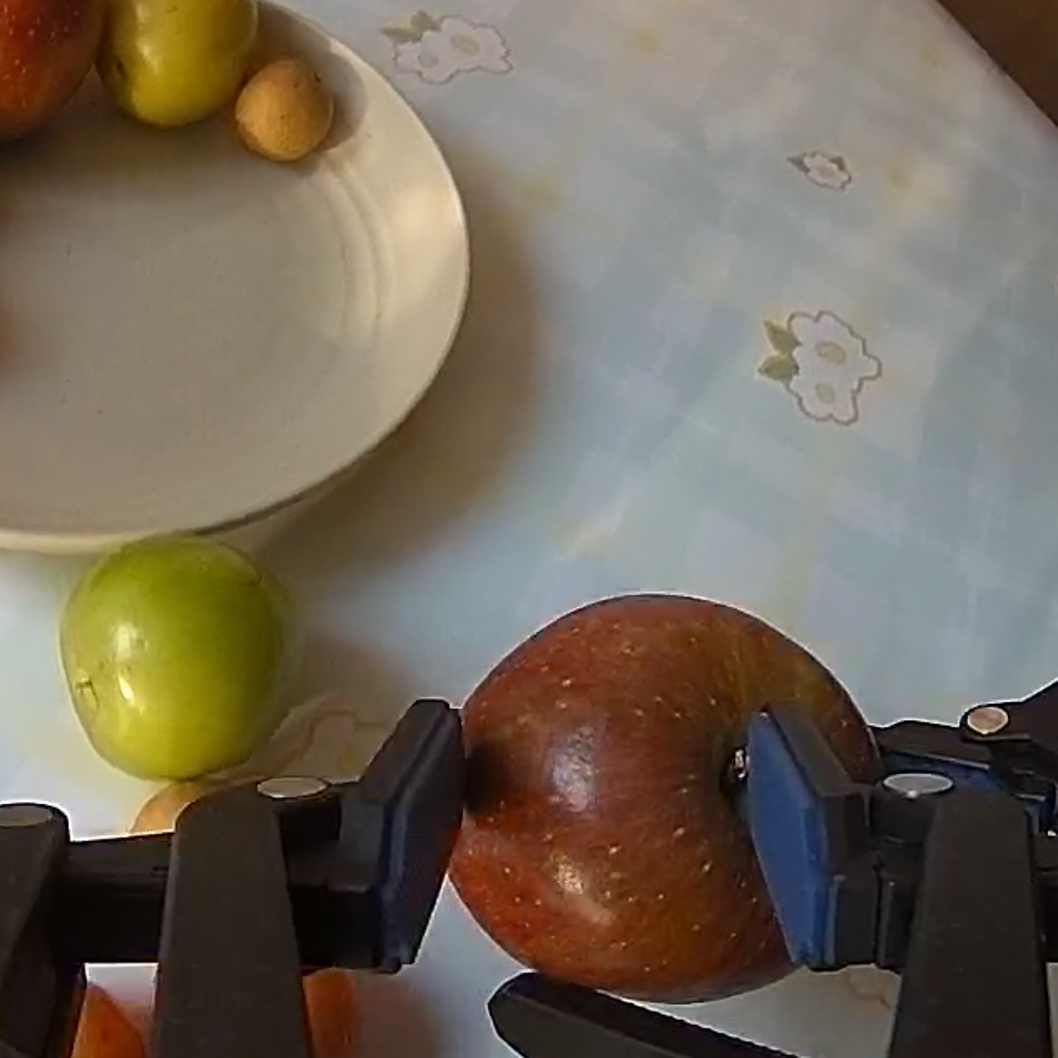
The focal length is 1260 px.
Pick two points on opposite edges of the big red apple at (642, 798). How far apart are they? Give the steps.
Physical size ≈ 5.6 cm
Endpoints: (570, 984), (720, 603)
Size in pixels = sqrt((720 - 570)^2 + (984 - 603)^2) = 409 px
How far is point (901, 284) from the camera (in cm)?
41.7
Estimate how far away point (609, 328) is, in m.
0.354
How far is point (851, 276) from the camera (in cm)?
41.0
